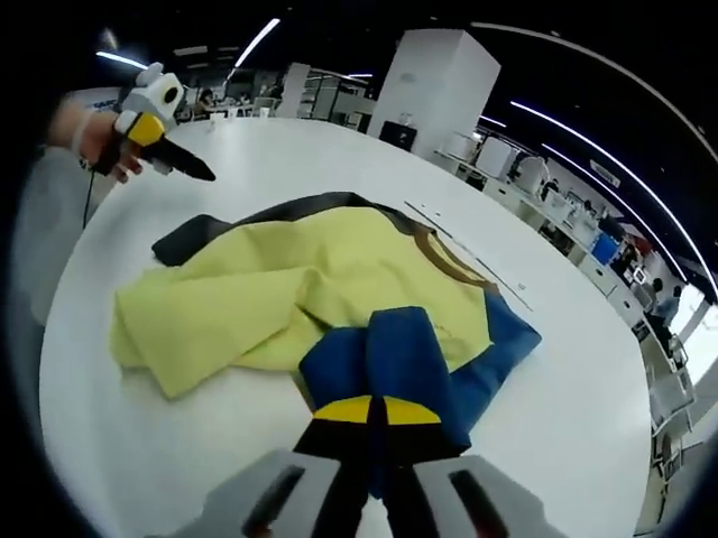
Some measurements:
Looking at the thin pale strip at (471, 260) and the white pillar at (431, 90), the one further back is the white pillar.
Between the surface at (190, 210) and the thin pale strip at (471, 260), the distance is 387 millimeters.
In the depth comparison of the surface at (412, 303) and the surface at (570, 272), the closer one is the surface at (412, 303).
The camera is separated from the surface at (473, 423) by 121 millimeters.
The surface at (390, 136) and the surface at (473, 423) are 2863 millimeters apart.
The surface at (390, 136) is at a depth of 2334 millimeters.
